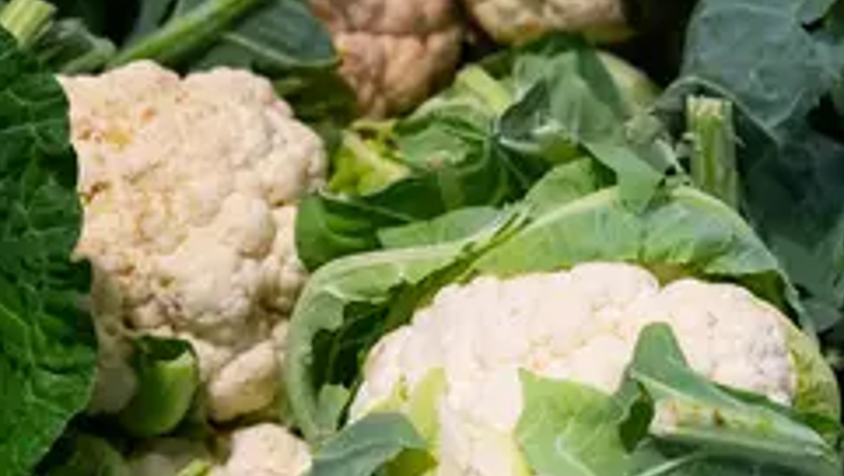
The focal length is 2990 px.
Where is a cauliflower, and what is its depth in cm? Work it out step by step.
Position in the image: (569, 348)
Edge pixels: (351, 414), (765, 302)
Span in the image = √((765 − 351)² + (414 − 302)²) = 429 px
Real span ≈ 16.4 cm
Distance from the camera = focal length × real span ÷ span in the image = 2990 × 16.4 ÷ 429 = 114.3 cm
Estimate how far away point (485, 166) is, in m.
1.24
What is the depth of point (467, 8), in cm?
154.1
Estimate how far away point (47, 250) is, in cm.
116.2
